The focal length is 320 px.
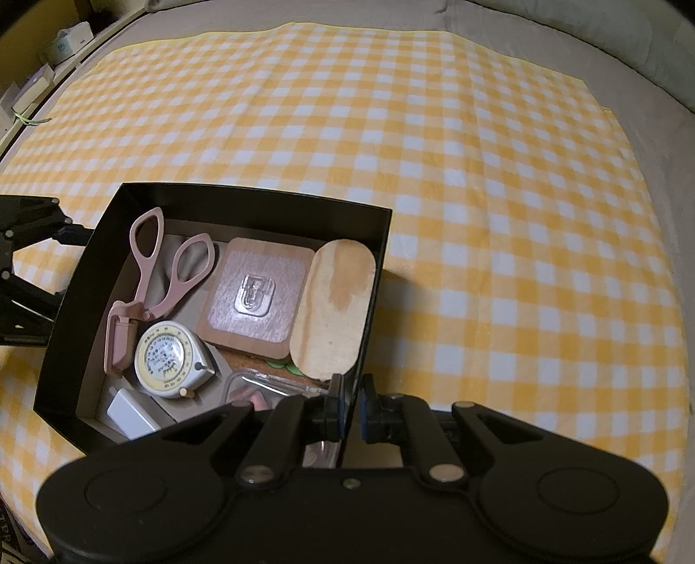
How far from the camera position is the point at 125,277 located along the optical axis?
0.706ft

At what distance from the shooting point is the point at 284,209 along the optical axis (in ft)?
0.623

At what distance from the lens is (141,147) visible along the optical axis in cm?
28.9

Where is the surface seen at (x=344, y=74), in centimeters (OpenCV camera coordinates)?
(-1.8, -28.7, 31.9)

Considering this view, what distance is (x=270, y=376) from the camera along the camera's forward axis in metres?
0.187

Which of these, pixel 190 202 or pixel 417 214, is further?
pixel 417 214

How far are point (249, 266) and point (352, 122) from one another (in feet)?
0.620

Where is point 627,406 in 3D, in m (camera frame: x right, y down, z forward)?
(0.218, 0.077, 0.189)

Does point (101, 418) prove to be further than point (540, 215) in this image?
No

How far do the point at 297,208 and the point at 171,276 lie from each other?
12.2cm

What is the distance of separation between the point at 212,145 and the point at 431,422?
1.081 ft

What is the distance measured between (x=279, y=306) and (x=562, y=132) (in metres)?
0.375

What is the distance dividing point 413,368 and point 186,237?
207mm

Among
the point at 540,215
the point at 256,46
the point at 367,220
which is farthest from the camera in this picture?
the point at 256,46

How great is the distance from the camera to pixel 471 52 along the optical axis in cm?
34.0

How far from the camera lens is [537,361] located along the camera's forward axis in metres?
0.208

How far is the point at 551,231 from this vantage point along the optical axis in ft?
0.800

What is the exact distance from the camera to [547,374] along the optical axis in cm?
20.4

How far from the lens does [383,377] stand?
0.210m

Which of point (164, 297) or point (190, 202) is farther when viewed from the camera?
point (164, 297)

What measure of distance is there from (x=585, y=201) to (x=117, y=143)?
21.74 inches

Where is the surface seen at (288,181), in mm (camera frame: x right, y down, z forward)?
(-60, -111, 259)

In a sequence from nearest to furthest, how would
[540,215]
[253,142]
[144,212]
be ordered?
1. [144,212]
2. [540,215]
3. [253,142]
